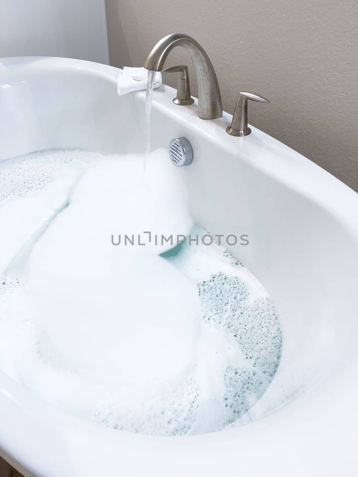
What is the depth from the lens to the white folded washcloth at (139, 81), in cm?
126.6
